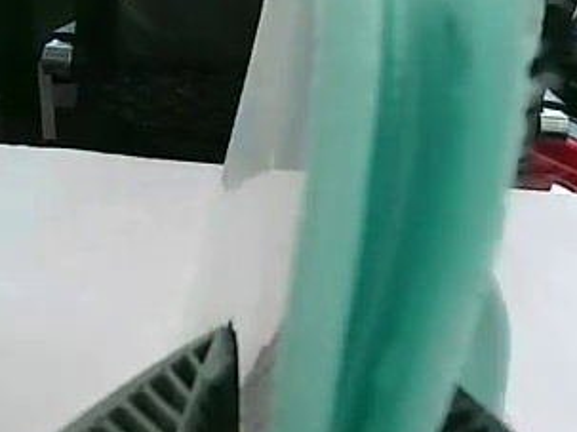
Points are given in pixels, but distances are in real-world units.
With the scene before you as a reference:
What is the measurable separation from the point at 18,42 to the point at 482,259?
1305 millimetres

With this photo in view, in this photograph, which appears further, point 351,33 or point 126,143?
point 126,143

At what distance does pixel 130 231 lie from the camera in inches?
15.96

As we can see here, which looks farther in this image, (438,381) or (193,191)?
(193,191)

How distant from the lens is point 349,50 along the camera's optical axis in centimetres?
8.9

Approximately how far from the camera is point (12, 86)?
1.270 metres

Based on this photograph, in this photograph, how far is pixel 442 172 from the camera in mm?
90

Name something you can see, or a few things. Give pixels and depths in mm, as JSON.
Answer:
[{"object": "pouch", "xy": [385, 198], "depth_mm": 92}]

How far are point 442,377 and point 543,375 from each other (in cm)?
28.4

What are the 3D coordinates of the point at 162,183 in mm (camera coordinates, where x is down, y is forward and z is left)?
(-17, 439, 64)

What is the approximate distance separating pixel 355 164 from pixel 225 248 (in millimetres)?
317

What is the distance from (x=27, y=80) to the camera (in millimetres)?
1320

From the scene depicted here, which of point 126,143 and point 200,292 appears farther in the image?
point 126,143

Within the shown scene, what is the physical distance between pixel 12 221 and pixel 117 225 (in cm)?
4.7

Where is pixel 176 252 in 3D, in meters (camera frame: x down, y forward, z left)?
(0.017, 0.396, 0.052)

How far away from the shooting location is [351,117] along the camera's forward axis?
0.089 m

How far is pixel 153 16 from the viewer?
2.436 ft

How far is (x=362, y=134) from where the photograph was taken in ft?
0.291
